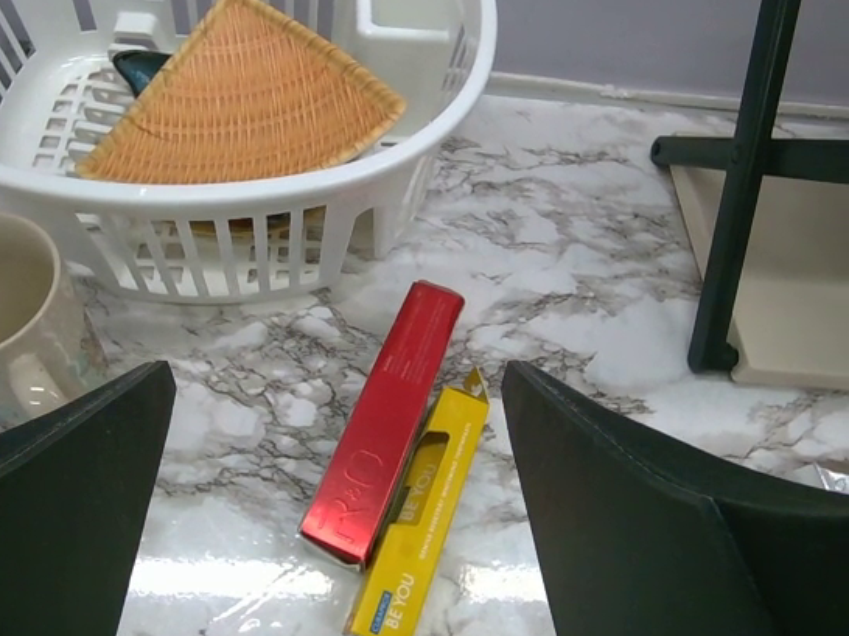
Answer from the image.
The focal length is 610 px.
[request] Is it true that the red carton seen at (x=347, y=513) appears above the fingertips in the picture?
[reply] no
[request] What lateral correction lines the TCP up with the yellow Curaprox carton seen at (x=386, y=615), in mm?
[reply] 22mm right
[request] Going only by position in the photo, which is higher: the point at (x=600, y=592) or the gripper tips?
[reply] the gripper tips
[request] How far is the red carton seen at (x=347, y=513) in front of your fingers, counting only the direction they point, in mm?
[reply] 48mm
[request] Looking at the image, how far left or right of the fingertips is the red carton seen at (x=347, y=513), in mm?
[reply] 1mm right
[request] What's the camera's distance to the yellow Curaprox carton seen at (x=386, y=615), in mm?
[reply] 330mm
